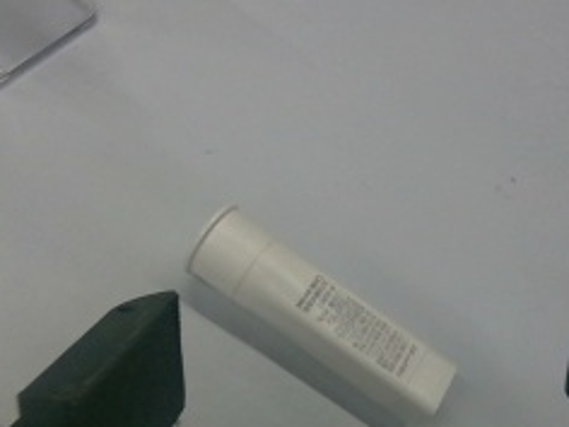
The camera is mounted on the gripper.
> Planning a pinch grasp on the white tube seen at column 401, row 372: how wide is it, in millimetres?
22 millimetres
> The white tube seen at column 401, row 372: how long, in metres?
0.086 metres
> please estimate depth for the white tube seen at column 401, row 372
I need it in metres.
0.156 metres
